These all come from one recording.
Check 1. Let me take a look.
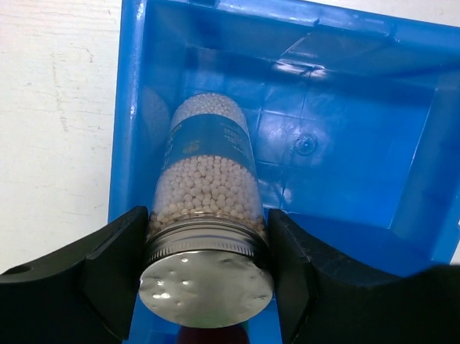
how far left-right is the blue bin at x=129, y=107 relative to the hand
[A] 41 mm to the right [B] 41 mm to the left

B

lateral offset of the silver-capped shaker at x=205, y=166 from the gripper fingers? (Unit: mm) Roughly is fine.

1 mm to the left.

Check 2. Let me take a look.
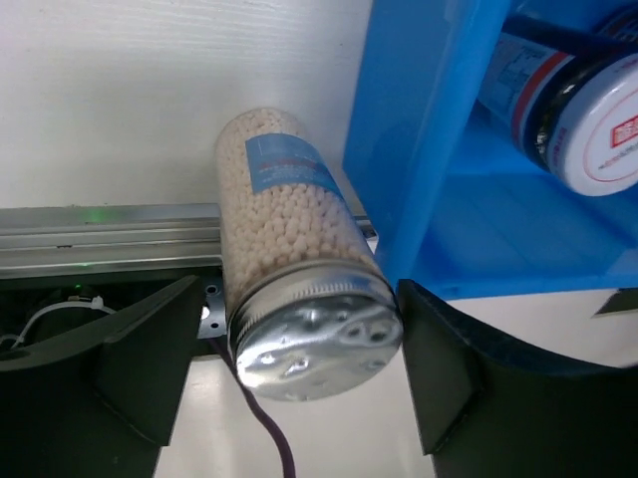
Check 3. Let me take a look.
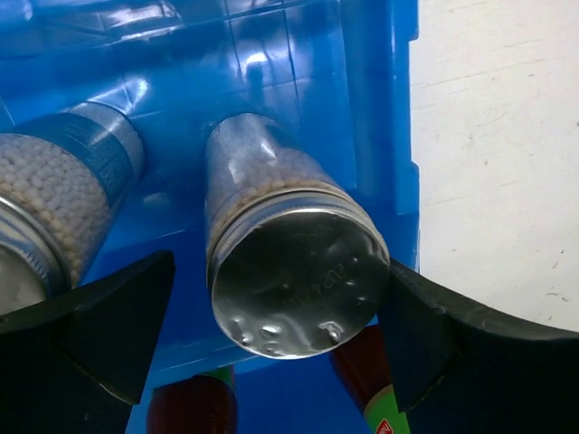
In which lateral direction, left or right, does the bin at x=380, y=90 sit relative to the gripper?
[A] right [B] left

A

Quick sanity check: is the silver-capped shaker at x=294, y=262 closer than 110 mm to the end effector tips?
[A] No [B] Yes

B

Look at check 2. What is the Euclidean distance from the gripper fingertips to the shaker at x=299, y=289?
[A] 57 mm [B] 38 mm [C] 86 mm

B

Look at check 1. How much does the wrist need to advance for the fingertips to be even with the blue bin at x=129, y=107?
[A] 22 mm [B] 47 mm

B

